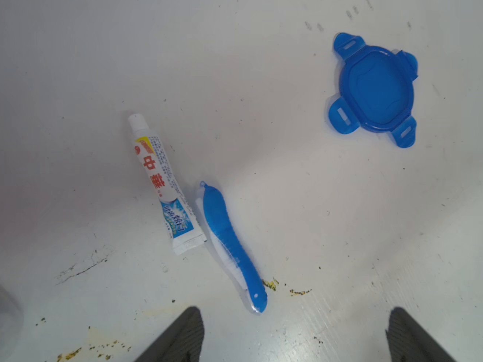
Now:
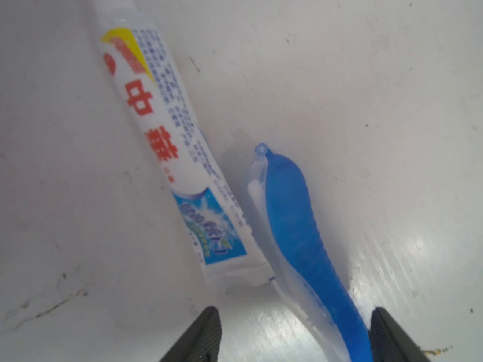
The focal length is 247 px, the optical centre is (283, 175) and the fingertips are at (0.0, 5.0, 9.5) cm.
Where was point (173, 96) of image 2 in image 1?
[163, 162]
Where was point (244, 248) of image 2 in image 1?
[192, 226]
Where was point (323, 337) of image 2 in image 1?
[233, 276]
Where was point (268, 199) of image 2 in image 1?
[205, 205]
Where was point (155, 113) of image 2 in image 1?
[156, 168]
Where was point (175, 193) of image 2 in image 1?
[161, 201]
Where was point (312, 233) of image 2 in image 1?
[227, 222]
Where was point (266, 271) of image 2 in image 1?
[202, 237]
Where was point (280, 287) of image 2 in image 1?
[209, 246]
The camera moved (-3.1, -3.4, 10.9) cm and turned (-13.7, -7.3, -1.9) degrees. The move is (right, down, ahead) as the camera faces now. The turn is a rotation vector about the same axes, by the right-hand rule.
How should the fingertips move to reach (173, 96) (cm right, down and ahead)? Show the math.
In image 1: (163, 162)
Lens distortion: small, but non-square pixels can throw off triangulation
Estimated depth ≈ 8.0 cm
Right of the camera ≈ -3.6 cm
Down from the camera ≈ -2.4 cm
From the fingertips = (right, down, depth) − fingertips = (-3.6, -2.4, 8.0) − (0.0, 5.0, 9.5) = (-3.6, -7.4, -1.5) cm
Between the fingers? no
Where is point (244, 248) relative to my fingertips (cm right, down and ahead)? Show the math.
In image 1: (192, 226)
Lens distortion: small
Without the rotation = (192, 226) rotated by (13.7, 7.3, 1.9) degrees = (227, 163)
Parallax in y = 163 − 248 = -85 px
Pixels from centre = 163 − 175 = -12 px
Depth = (focal length × move down − pixels from centre × move ahead) ÷ parallax = (247 × (-3.4) − (-12) × 10.9) ÷ (-85) = (-839.8 − (-130.8)) ÷ (-85) = -709 ÷ (-85) = 8.3 cm
Right of the camera ≈ -1.3 cm
Down from the camera ≈ 2.3 cm
From the fingertips = (right, down, depth) − fingertips = (-1.3, 2.3, 8.3) − (0.0, 5.0, 9.5) = (-1.3, -2.7, -1.2) cm
Between the fingers? no
